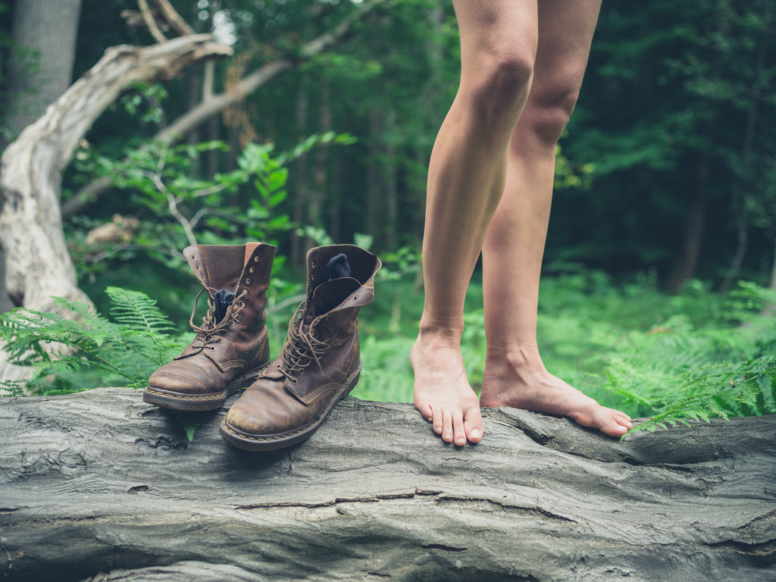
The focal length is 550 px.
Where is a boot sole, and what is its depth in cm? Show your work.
Pixel: (289, 436)
Edges: (236, 447), (358, 382)
Size in pixels = sqrt((358 - 236)^2 + (447 - 382)^2) = 138 px
Actual size: about 17.3 cm
Depth = focal length * actual size / size in pixels = 550 * 17.3 / 138 = 68.9 cm
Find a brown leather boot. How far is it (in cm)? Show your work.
Pixel: (309, 355)
Edges: (259, 449), (364, 251)
Size in pixels = sqrt((364 - 259)^2 + (449 - 251)^2) = 224 px
Actual size: about 31.0 cm
Depth = focal length * actual size / size in pixels = 550 * 31.0 / 224 = 76.1 cm
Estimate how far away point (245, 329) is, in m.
0.799
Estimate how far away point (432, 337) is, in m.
0.873
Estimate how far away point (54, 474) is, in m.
0.717
